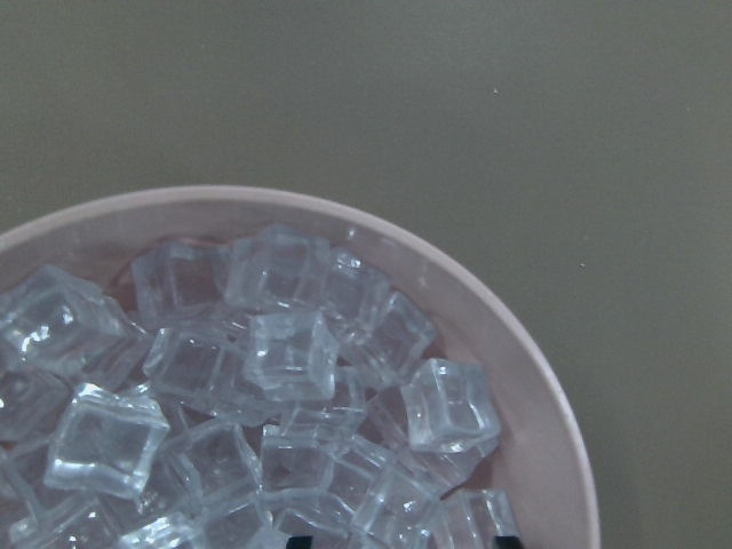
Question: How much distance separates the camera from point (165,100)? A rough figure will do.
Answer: 22 cm

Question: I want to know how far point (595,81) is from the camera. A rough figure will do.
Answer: 26 cm

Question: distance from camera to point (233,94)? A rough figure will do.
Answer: 22 cm

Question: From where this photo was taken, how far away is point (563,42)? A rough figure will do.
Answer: 26 cm

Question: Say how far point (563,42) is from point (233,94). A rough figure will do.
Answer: 16 cm

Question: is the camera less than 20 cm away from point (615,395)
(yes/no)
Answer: no

